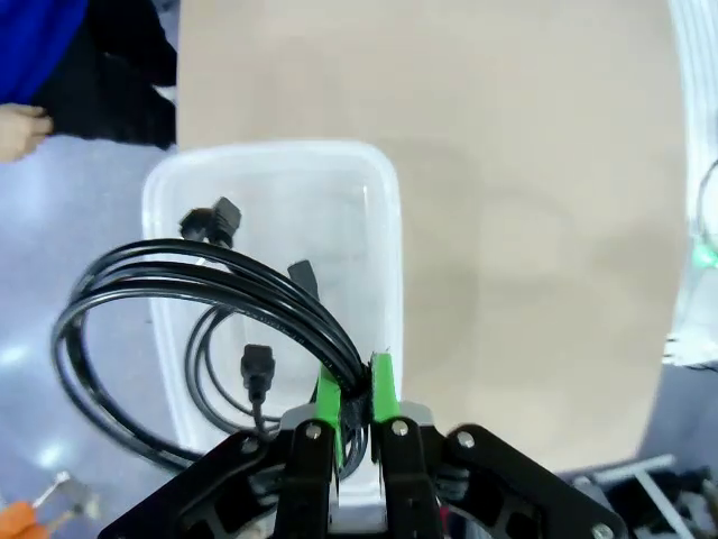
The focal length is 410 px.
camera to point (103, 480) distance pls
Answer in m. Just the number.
1.708

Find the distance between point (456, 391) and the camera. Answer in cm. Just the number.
44.9

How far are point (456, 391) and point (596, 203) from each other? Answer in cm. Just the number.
26.5

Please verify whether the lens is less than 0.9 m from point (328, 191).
yes

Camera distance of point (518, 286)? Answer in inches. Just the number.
16.4

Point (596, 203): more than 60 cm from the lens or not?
no

